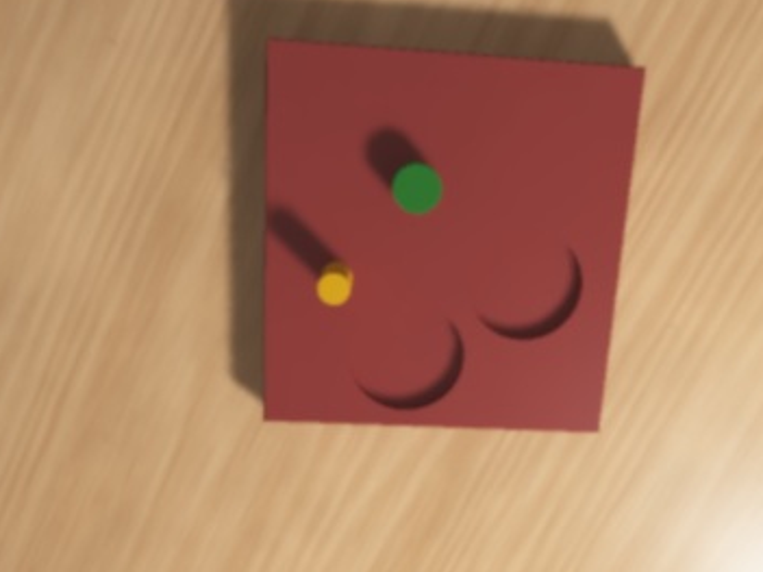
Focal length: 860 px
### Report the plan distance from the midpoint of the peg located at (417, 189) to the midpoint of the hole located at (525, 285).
approx. 4.9 cm

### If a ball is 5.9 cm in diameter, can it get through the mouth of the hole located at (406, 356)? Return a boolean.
false

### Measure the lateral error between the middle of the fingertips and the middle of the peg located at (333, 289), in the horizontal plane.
approx. 3.3 cm

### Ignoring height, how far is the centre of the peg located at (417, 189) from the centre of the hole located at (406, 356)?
approx. 5.8 cm

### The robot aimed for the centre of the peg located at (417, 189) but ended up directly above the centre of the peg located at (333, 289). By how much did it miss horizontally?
approx. 4.0 cm

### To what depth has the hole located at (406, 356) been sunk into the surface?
approx. 0.4 cm

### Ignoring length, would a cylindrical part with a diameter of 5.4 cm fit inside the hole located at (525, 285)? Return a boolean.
false

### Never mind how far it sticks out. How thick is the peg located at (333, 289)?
approx. 1.0 cm

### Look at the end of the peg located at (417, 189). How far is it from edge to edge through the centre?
approx. 1.5 cm

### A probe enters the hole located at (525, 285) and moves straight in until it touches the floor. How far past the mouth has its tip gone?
approx. 0.4 cm

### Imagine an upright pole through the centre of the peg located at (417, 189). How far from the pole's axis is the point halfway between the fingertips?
approx. 5.0 cm

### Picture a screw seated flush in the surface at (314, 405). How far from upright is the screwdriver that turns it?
approx. 0 deg

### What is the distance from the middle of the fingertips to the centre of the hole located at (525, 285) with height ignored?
approx. 4.0 cm

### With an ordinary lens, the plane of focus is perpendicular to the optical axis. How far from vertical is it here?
approx. 76 deg

